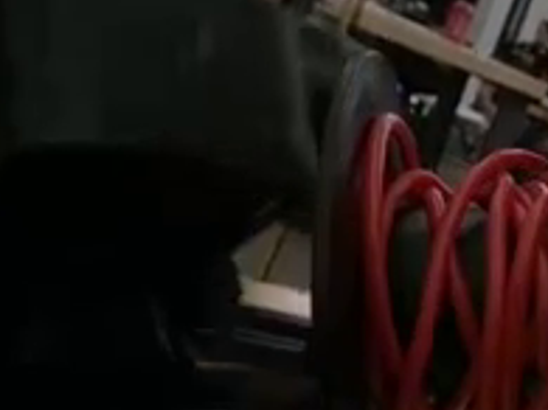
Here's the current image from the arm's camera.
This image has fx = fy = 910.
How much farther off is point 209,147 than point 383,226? 29 millimeters.
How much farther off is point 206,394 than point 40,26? 31 millimeters.
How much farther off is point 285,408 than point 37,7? 34 millimeters.
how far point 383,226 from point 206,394 72 millimeters.
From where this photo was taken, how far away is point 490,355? 112 millimeters.
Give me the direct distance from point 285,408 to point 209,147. 59 millimeters.
